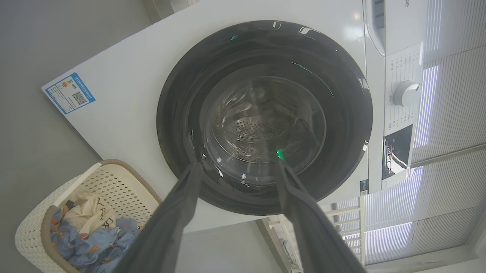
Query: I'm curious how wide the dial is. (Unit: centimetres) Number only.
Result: 4.8
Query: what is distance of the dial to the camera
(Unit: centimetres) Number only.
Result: 37.7
